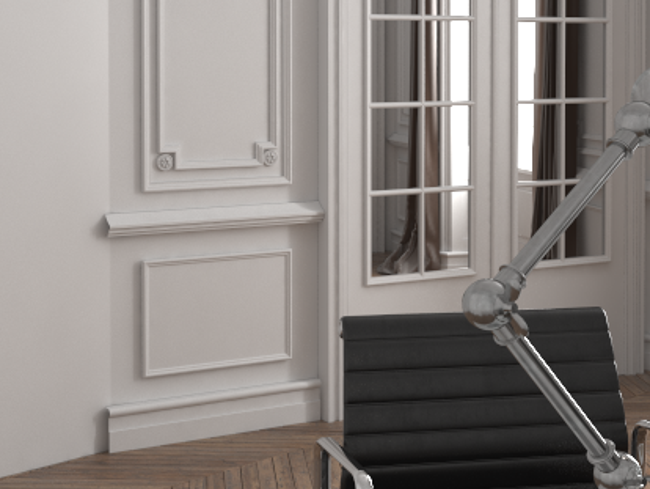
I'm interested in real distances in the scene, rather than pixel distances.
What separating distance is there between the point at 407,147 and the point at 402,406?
3047 mm

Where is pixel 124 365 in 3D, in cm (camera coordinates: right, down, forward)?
(-70, 41, 489)

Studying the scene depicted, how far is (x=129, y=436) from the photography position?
16.0 ft

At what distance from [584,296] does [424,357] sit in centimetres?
360

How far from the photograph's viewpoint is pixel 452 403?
2367 mm

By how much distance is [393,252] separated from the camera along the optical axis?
17.5ft

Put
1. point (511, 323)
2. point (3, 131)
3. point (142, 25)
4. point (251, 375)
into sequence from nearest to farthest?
1. point (511, 323)
2. point (3, 131)
3. point (142, 25)
4. point (251, 375)

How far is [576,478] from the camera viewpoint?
241 centimetres

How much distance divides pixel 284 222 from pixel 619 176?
1603 millimetres

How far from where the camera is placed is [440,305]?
5.48 meters

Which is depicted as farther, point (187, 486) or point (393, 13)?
point (393, 13)

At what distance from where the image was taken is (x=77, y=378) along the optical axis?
4770mm

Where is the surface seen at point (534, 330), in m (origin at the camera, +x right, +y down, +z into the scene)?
(0.36, 0.15, 2.42)

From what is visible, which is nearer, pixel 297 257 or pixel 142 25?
pixel 142 25

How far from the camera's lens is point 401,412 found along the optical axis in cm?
234

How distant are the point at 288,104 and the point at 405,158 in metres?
0.54

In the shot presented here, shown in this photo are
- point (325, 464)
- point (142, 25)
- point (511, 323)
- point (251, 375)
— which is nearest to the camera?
point (511, 323)

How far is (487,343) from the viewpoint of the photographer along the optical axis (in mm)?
2394

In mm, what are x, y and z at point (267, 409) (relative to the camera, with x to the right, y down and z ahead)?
(-209, 595, 5161)

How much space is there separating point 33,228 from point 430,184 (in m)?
1.60

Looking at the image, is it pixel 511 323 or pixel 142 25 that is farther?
pixel 142 25

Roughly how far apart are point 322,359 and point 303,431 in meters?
0.29

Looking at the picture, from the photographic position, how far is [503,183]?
5.57 m
